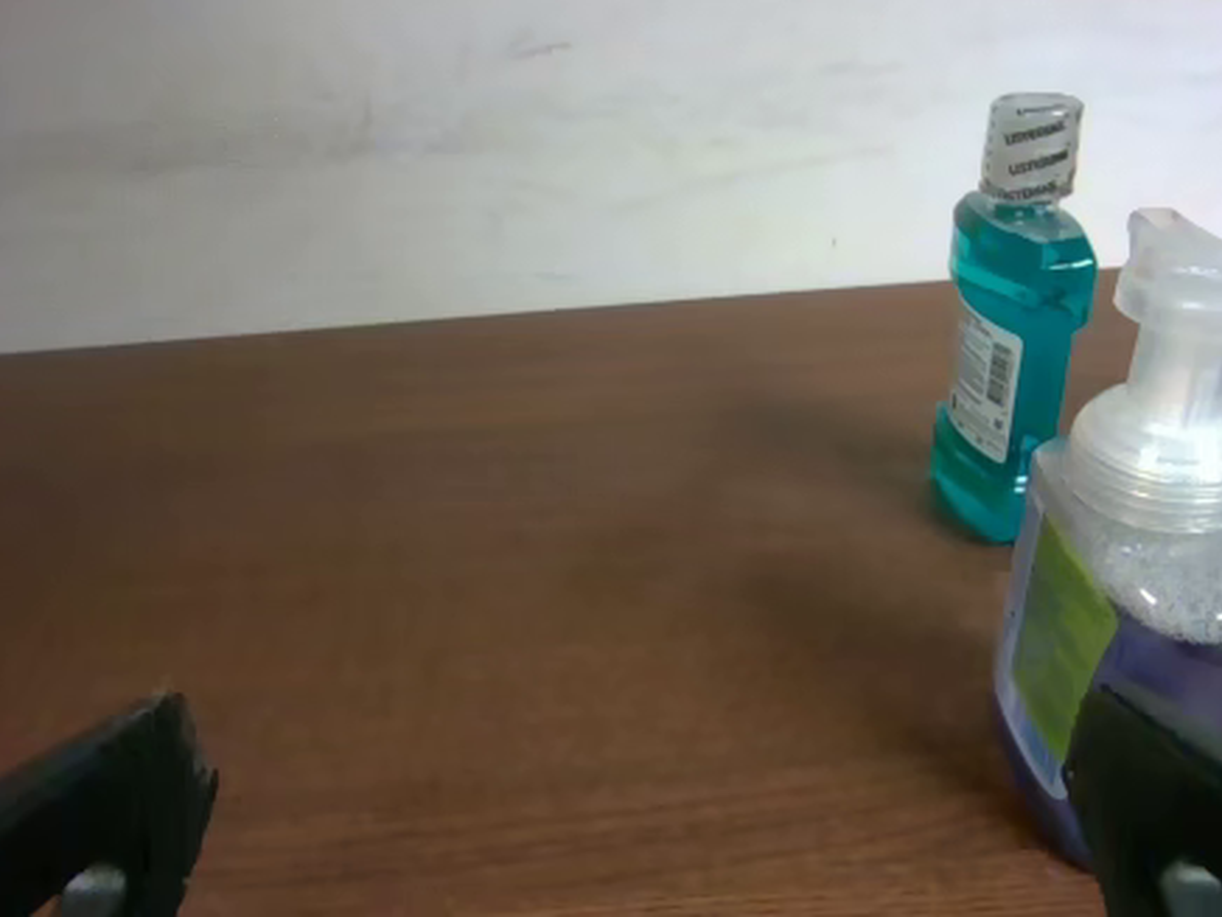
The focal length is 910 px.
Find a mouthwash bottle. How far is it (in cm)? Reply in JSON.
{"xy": [1021, 253], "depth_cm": 33.1}
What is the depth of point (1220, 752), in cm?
7.4
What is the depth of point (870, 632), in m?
0.345
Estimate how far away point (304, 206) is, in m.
0.595
